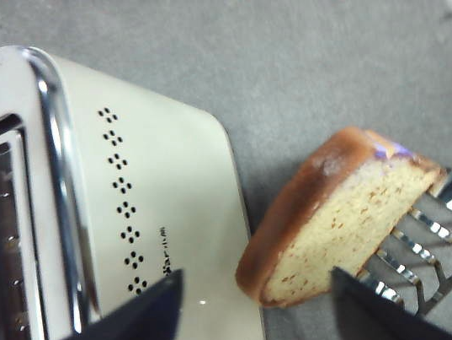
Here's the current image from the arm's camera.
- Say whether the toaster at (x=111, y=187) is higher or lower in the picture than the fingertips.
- higher
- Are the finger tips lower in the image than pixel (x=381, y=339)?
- no
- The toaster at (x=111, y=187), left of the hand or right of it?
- left
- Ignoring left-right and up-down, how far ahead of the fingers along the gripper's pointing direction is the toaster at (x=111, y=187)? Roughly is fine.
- 0.08 m
